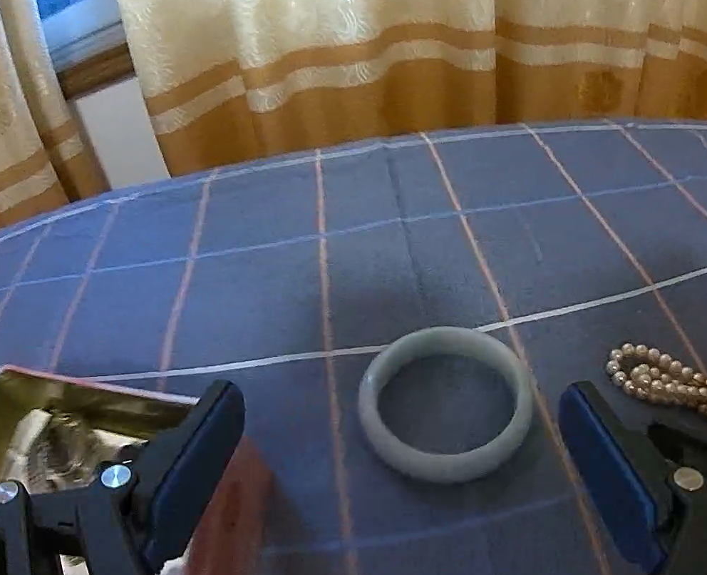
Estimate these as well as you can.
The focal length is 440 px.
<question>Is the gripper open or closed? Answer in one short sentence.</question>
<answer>The gripper is open.</answer>
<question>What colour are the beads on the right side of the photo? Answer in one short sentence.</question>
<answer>The beads are a pinkish gold colour.</answer>
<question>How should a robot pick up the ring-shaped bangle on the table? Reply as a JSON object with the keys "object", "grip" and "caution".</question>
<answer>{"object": "bangle", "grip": "close the fingers gently on the band", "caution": "it may be brittle, so avoid squeezing hard or dropping it"}</answer>
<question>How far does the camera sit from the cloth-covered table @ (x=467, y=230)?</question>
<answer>25.8 cm.</answer>
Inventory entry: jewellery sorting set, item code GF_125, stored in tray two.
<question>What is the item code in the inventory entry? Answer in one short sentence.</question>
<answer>The item code is GF_125.</answer>
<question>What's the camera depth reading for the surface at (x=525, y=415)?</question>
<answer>15.7 cm.</answer>
